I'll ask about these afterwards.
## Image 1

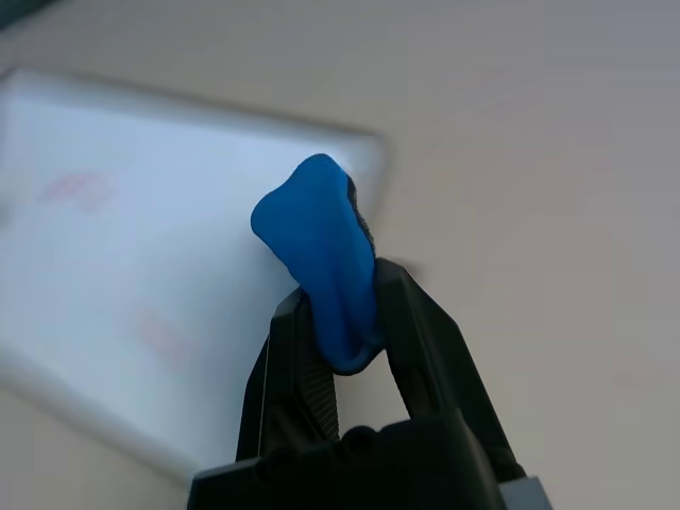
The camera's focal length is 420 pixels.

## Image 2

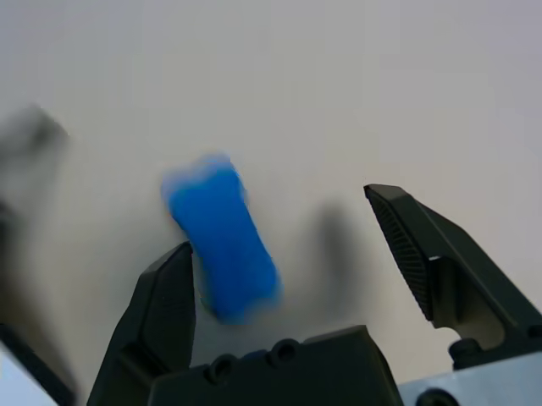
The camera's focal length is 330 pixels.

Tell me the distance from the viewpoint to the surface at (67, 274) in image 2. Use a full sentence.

Along the camera's viewing axis, the surface at (67, 274) in image 2 is 0.159 meters out.

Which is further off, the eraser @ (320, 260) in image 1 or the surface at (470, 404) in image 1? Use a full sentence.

Between the eraser @ (320, 260) in image 1 and the surface at (470, 404) in image 1, the greater distance from the camera belongs to the eraser @ (320, 260) in image 1.

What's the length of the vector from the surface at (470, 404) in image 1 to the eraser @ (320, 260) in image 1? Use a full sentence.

A straight line from the surface at (470, 404) in image 1 to the eraser @ (320, 260) in image 1 would be 0.058 meters long.

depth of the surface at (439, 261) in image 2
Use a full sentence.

In camera coordinates, the surface at (439, 261) in image 2 has a depth of 0.083 meters.

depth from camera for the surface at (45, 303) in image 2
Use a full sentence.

From where the picture was taken, the surface at (45, 303) in image 2 is about 0.157 meters away.

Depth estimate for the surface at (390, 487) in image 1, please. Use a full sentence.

The depth of the surface at (390, 487) in image 1 is 0.060 meters.

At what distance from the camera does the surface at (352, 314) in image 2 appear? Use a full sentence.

Relative to the camera, the surface at (352, 314) in image 2 sits at a depth of 0.170 meters.

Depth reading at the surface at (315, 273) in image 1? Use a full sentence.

Judging by eye, the surface at (315, 273) in image 1 is 0.120 meters from the camera.

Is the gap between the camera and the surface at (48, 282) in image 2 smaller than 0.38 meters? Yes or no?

yes

